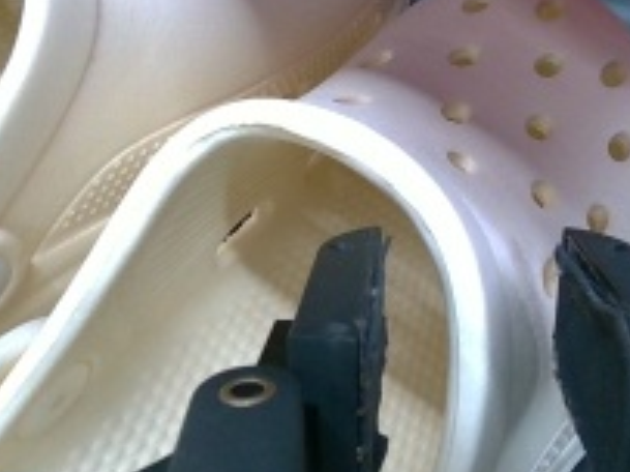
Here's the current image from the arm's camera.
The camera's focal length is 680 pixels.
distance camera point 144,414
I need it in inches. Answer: It's roughly 5.0 inches from the lens.
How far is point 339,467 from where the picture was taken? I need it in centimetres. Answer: Around 7.6 centimetres.
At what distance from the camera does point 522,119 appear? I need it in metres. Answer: 0.147 metres, roughly.
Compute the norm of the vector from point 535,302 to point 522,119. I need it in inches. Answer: ~2.4 inches
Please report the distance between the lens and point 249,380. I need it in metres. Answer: It's about 0.072 metres away.
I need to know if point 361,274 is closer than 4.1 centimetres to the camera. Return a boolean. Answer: false
